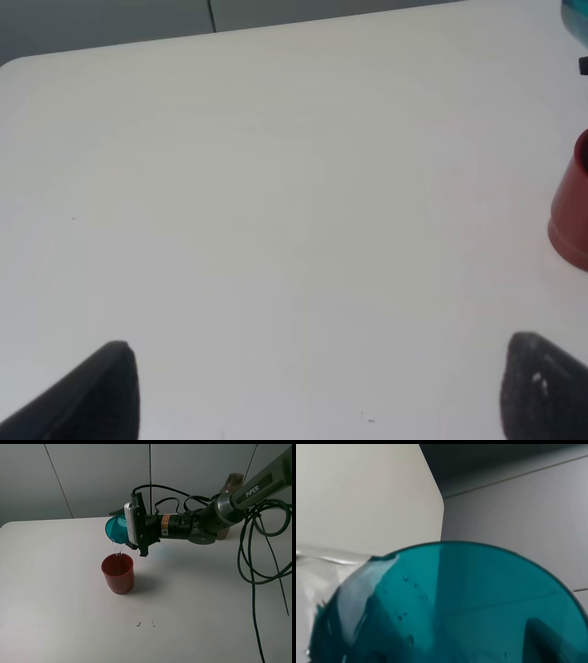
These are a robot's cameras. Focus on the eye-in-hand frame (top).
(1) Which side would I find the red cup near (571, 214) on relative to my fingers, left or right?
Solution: Right for the red cup near (571, 214).
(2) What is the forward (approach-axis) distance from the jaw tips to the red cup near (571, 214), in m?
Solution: Estimated 0.232 m.
